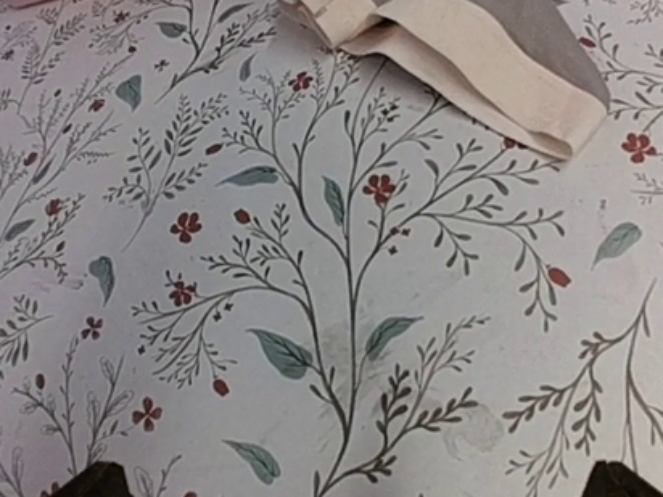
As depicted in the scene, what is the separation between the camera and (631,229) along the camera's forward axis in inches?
8.66

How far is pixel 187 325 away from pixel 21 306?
10.3 cm

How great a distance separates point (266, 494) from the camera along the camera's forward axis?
197 millimetres

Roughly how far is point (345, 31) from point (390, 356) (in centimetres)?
18.2

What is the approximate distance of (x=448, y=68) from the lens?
0.856 feet

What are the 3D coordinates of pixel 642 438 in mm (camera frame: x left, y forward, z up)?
(-118, 178, -74)

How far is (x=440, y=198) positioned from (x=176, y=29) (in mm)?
227

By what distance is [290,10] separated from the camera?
0.319 metres

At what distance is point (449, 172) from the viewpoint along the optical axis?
251mm

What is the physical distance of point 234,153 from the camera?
11.08 inches

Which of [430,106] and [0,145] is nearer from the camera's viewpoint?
[430,106]

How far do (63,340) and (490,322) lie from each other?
0.199 metres

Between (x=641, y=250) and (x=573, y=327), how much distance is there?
1.96 inches

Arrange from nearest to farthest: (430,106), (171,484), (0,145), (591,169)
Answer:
(171,484) → (591,169) → (430,106) → (0,145)

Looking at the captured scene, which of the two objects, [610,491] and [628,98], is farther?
[628,98]

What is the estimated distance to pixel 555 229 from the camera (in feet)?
0.746

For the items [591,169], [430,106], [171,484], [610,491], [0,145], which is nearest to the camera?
[610,491]

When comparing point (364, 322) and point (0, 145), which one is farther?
point (0, 145)

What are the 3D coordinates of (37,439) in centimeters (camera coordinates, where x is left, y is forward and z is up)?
(13.8, 22.3, -9.1)

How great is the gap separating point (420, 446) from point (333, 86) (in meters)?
0.193

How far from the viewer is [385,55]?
297 mm

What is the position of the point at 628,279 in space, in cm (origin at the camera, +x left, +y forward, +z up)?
(-12.6, 20.9, -1.4)

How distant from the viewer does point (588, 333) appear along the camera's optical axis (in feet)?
0.664
